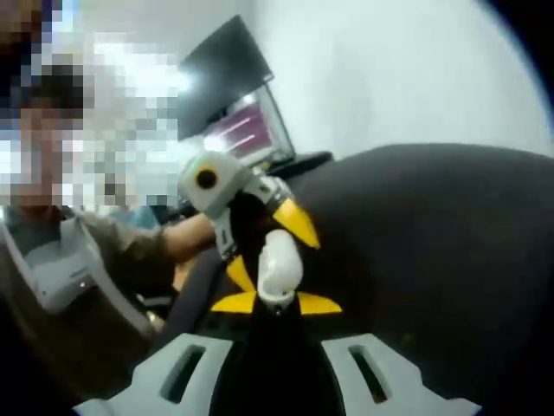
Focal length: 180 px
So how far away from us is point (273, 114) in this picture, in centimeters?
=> 207.3 cm
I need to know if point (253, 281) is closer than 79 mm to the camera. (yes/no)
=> no
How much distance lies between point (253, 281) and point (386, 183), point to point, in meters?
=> 0.256 m
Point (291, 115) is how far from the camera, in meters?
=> 1.669 m
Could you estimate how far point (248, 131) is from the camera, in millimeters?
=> 711 mm
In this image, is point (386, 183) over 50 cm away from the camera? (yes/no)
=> no
